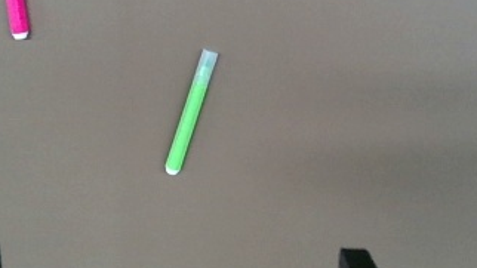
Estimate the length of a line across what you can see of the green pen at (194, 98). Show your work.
Real size ≈ 13.4 cm
Opposite edges: (170, 174), (211, 50)
Size in the image = √((211 − 170)² + (174 − 50)²) = 131 px
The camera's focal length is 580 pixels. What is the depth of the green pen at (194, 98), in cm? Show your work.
Distance from the camera = focal length × real size ÷ size in the image = 580 × 13.4 ÷ 131 = 59.3 cm
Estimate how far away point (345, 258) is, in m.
0.158
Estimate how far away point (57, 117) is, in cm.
57.9
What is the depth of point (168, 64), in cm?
57.3
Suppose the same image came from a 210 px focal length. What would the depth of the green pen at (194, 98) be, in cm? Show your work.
Distance from the camera = focal length × real size ÷ size in the image = 210 × 13.4 ÷ 131 = 21.5 cm
